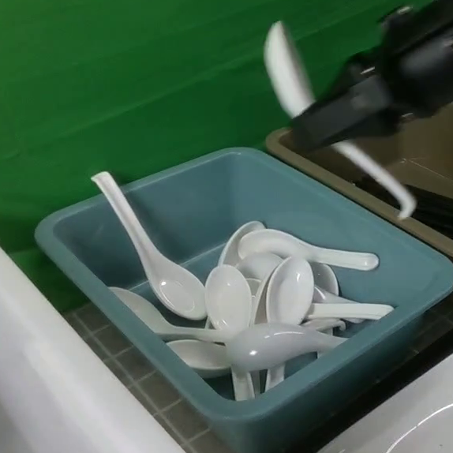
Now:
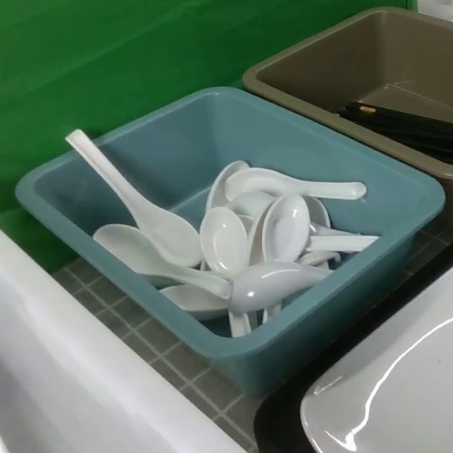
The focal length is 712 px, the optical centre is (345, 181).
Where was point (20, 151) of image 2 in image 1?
[44, 193]
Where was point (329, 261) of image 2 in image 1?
[334, 329]
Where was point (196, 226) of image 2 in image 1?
[203, 282]
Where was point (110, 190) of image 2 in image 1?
[127, 238]
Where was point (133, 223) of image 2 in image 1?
[143, 273]
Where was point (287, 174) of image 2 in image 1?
[301, 238]
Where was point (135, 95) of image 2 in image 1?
[161, 149]
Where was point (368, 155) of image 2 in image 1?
[384, 228]
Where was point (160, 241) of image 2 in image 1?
[167, 294]
